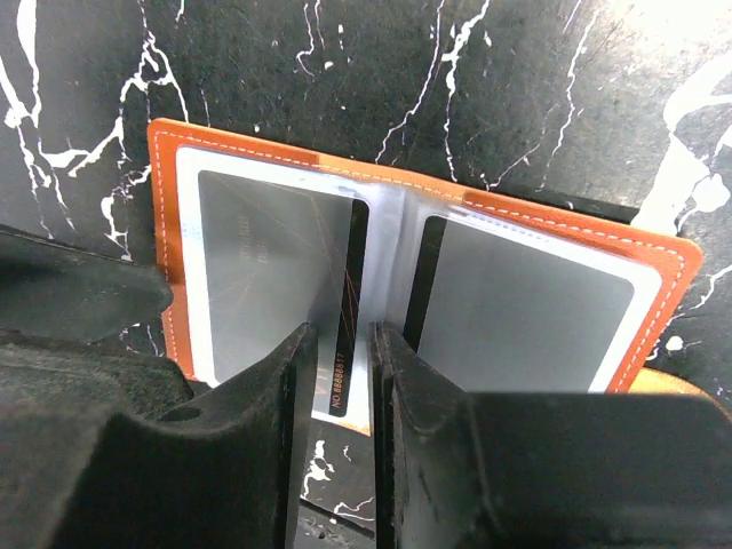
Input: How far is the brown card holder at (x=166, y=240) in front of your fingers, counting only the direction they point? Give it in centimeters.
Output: approx. 2.8 cm
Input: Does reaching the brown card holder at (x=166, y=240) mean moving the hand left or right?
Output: left
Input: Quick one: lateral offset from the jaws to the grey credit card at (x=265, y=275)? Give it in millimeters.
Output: 25 mm to the left
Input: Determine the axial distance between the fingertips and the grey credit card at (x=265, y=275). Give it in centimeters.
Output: approx. 1.3 cm
